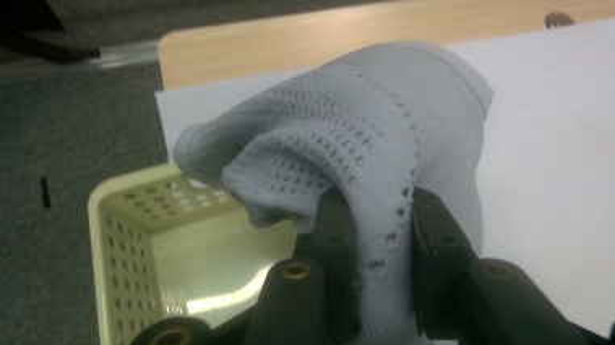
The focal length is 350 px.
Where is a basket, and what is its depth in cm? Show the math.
Pixel: (120, 235)
Endpoints: (137, 172), (206, 318)
Size in pixels = √((206 − 137)² + (318 − 172)²) = 161 px
True size ≈ 13.6 cm
Distance from the camera = focal length × true size ÷ size in pixels = 350 × 13.6 ÷ 161 = 29.6 cm
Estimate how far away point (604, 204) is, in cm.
39.2
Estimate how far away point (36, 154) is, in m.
1.035
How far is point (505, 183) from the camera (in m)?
0.387
